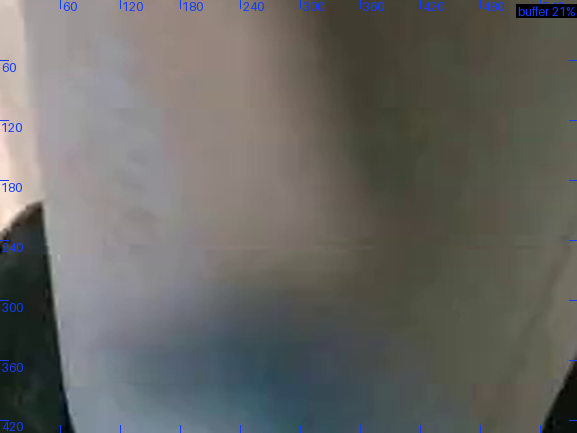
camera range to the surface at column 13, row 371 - 7 cm
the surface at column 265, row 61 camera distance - 5 cm
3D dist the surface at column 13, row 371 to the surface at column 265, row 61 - 4 cm
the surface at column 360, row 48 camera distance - 4 cm
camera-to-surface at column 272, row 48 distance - 5 cm
